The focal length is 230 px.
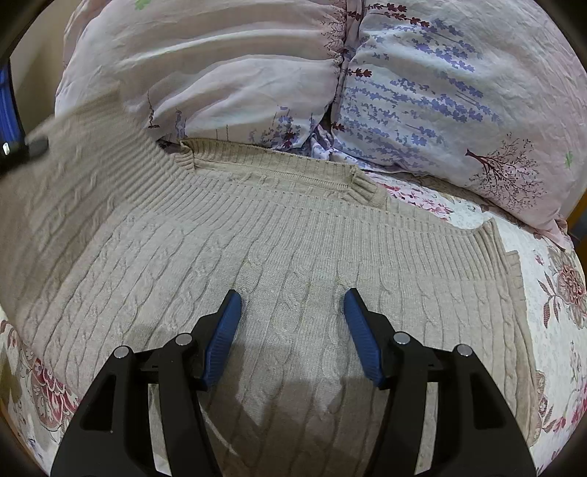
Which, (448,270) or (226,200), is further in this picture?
(226,200)

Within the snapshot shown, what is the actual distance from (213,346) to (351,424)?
0.218ft

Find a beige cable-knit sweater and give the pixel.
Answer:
(278, 249)

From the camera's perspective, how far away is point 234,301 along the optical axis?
0.10 m

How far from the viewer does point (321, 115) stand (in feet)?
0.68

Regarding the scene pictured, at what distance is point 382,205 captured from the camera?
178 mm

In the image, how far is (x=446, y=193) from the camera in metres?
0.22

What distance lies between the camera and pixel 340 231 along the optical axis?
152 millimetres

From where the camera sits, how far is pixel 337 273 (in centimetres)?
12.7

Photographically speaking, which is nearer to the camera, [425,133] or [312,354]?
[312,354]

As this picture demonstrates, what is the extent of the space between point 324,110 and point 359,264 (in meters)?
0.17

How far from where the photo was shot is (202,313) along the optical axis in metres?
0.10

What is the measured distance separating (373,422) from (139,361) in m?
0.10

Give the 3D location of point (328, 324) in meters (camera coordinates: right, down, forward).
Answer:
(0.017, 0.040, 0.105)

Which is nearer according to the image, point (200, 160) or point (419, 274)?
point (419, 274)

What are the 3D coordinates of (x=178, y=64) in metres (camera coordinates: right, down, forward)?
(-0.115, -0.177, 0.149)

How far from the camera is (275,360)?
0.09m

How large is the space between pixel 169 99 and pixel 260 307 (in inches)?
8.76

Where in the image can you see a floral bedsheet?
[546,294]
